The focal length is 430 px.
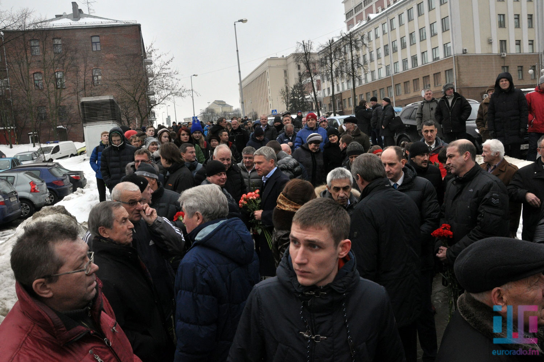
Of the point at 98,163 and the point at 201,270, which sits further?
the point at 98,163

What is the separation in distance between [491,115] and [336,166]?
3.47 meters

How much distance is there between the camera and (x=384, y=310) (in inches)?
89.7

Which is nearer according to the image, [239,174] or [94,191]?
[239,174]

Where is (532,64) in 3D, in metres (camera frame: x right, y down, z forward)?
(31.66, -14.19, 51.78)

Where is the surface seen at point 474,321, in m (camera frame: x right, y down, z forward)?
(0.89, 0.62, 1.88)

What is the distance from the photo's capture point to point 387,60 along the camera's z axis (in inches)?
2579

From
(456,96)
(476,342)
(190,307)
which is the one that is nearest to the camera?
(476,342)

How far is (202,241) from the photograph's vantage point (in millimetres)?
3166

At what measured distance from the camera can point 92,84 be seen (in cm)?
5091

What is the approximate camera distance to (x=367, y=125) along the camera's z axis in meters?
17.7

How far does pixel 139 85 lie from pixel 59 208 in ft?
89.7

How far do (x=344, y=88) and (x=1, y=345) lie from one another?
79.0 meters

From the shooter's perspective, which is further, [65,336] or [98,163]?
[98,163]

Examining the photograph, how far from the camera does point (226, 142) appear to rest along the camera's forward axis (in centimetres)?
1164

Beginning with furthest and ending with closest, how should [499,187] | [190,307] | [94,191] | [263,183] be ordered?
1. [94,191]
2. [263,183]
3. [499,187]
4. [190,307]

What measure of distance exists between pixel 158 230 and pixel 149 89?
3013cm

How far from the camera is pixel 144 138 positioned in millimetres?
11914

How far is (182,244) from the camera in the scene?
13.9 ft

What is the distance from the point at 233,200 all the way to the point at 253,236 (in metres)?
0.68

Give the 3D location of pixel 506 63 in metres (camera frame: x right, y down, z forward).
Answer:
(28.11, -14.09, 51.09)

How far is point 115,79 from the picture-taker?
46.6m

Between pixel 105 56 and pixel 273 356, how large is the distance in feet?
186
